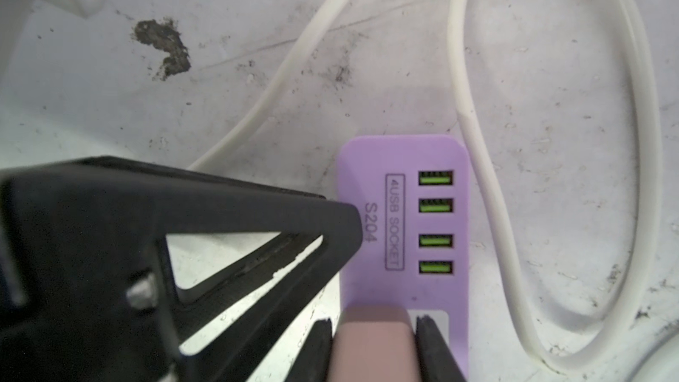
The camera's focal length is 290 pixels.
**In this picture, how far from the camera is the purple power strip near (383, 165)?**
roughly 98 mm

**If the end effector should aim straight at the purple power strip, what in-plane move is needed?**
right 5 mm, up 45 mm

